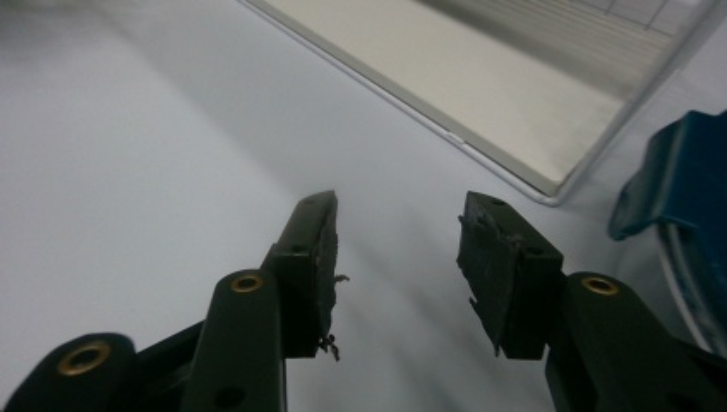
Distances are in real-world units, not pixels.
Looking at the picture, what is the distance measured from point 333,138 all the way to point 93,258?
0.415ft

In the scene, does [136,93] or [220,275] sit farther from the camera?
[136,93]

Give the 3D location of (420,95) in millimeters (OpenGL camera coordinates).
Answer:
(32, 61, -203)

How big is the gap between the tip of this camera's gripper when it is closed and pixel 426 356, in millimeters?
59

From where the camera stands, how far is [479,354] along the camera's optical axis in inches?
5.58

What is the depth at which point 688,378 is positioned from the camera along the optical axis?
5.0 cm

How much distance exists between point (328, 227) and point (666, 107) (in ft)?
0.779

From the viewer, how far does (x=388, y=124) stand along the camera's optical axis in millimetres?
210

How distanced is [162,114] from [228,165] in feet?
0.200

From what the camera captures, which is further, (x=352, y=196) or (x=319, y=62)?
(x=319, y=62)

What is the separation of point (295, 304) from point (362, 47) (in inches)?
7.56

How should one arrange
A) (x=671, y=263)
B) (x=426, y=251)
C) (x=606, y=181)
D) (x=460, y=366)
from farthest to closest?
(x=606, y=181) > (x=426, y=251) > (x=460, y=366) > (x=671, y=263)

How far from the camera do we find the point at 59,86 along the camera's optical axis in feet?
0.746

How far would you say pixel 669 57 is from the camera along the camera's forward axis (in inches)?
4.40

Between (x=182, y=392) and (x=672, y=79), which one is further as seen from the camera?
(x=672, y=79)

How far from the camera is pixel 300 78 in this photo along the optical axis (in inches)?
9.19

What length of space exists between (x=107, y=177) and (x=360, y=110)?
139 mm

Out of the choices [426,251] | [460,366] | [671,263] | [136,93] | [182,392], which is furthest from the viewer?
[136,93]

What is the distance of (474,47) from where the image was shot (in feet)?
0.742

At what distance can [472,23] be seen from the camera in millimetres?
241

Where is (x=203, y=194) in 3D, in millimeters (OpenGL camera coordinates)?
(-78, 6, -183)

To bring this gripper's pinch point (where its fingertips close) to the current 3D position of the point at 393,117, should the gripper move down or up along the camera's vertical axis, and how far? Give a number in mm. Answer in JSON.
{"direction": "up", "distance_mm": 59}

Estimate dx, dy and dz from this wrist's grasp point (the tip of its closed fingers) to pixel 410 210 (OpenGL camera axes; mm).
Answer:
(14, 7, -66)

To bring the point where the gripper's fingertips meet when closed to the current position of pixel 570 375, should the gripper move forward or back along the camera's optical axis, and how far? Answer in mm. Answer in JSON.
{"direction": "back", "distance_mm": 49}

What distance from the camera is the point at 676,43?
109 mm

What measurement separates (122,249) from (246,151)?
0.074 m

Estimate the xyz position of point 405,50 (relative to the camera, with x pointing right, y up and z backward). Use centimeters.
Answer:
(2.6, 9.5, -22.5)
